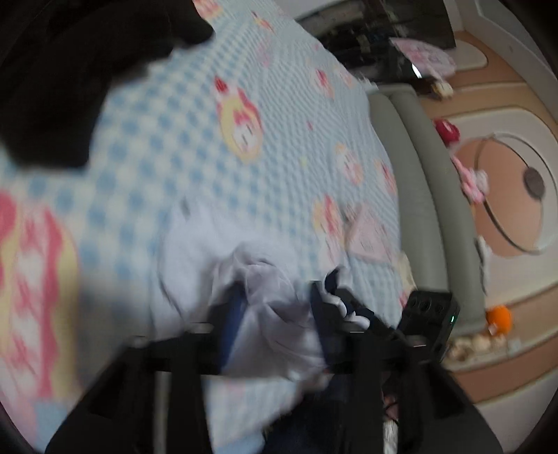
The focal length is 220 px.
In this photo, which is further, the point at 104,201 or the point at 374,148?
the point at 374,148

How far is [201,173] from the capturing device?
0.680 ft

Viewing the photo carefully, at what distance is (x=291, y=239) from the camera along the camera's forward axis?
32.3 cm

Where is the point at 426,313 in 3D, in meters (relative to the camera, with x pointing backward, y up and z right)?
(-0.196, -0.098, 0.183)

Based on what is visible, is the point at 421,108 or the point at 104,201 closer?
the point at 104,201

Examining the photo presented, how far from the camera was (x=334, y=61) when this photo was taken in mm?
844

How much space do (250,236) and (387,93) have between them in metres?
1.574

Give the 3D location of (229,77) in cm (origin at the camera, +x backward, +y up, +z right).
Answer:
(-26.5, 24.0, -6.9)

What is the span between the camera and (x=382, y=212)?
742 millimetres

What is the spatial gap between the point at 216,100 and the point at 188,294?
0.777ft

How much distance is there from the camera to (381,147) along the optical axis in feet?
3.075

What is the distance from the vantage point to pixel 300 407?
0.265 metres

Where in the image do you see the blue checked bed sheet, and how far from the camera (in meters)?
(181, 139), 0.186 meters

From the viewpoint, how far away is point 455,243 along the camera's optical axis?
75.9 cm

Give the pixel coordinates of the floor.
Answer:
[502,175]

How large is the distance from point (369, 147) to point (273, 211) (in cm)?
73.8

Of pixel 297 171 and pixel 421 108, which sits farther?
pixel 421 108

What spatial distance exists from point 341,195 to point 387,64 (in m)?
1.872

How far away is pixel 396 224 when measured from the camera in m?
0.814
